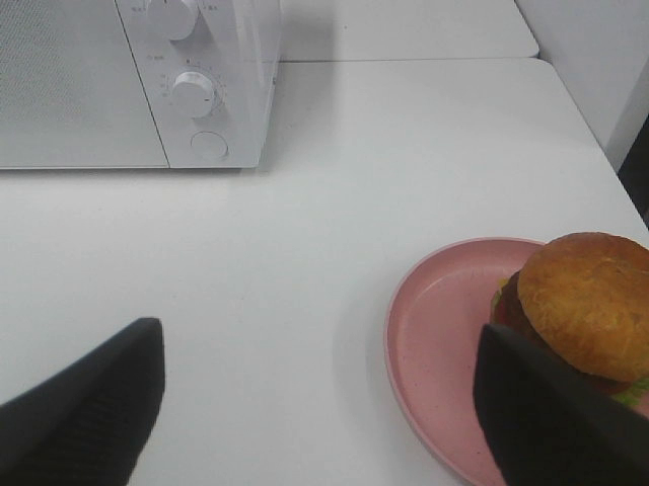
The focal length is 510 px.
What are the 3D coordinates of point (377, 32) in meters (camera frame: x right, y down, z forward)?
(0.075, -0.272, 0.720)

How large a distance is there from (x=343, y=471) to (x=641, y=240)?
1.047 ft

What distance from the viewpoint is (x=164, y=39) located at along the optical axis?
1.376ft

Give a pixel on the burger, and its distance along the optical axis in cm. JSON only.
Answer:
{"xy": [584, 313], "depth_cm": 28.1}

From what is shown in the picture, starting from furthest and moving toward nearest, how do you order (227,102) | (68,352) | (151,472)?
(227,102) → (68,352) → (151,472)

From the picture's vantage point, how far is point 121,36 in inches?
16.49

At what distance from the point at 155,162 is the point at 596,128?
0.460 meters

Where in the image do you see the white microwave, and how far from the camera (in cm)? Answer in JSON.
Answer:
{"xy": [132, 81], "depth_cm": 44.8}

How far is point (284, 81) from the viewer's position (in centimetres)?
64.5

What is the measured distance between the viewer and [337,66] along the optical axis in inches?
26.16

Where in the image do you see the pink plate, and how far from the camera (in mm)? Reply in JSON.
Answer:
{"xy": [436, 345], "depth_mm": 365}

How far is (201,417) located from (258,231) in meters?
0.175

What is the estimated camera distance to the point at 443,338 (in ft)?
1.208

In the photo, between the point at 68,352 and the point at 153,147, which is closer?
the point at 68,352

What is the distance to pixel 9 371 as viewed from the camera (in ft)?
1.276

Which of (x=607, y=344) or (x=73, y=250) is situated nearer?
(x=607, y=344)

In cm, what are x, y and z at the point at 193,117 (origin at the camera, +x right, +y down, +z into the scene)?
(-11.8, -9.6, 45.6)

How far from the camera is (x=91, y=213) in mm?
495

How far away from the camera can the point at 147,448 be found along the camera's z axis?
0.338 metres

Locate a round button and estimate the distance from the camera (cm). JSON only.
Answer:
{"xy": [210, 144], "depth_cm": 49.7}

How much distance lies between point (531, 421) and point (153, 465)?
11.54 inches

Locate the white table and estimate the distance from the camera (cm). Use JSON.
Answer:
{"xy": [407, 153], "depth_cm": 53.6}
